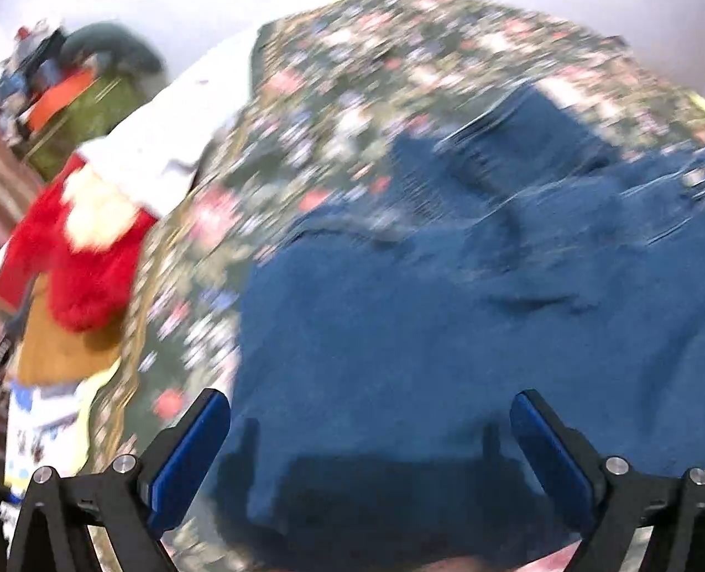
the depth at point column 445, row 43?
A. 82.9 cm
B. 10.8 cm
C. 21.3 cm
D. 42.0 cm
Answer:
D. 42.0 cm
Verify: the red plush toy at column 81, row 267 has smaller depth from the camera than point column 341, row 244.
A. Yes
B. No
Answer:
B. No
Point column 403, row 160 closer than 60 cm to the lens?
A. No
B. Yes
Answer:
B. Yes
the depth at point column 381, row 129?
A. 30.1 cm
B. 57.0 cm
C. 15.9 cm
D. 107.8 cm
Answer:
A. 30.1 cm
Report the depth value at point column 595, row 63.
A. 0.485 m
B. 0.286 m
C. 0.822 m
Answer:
B. 0.286 m
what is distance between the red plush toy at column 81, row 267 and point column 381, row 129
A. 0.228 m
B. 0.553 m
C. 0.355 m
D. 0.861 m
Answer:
C. 0.355 m
